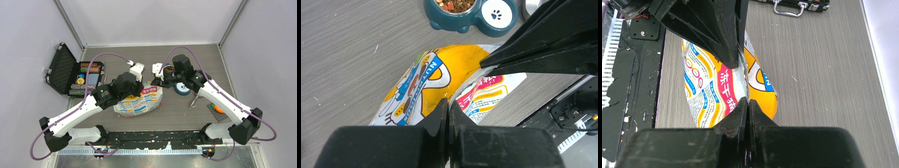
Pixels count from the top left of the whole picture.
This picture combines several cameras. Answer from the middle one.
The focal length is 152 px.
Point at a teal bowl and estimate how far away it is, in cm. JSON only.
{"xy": [452, 19], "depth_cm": 37.4}
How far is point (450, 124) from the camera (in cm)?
8.6
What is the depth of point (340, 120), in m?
0.36
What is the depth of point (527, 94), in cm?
42.9
